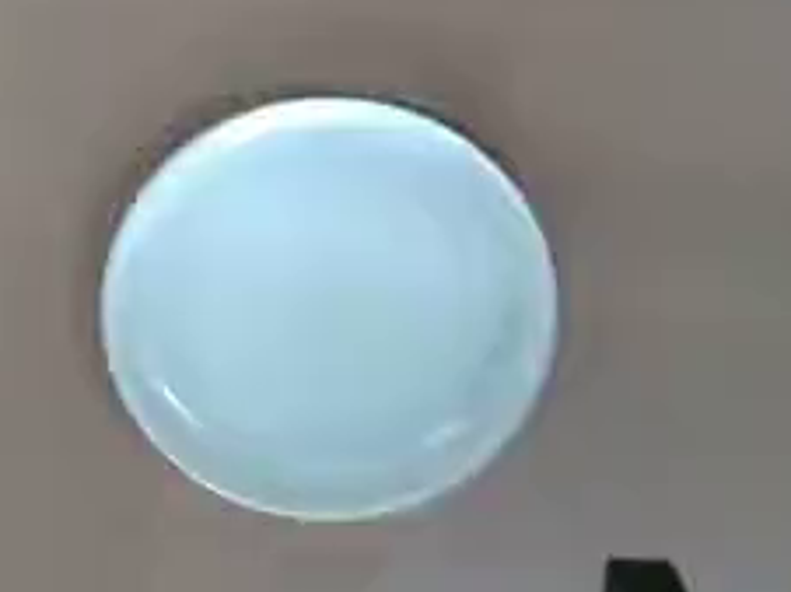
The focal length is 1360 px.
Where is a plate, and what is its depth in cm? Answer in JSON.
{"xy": [327, 310], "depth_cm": 57.1}
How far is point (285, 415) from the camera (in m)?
0.584
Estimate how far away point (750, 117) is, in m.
0.564
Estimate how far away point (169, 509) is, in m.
0.605
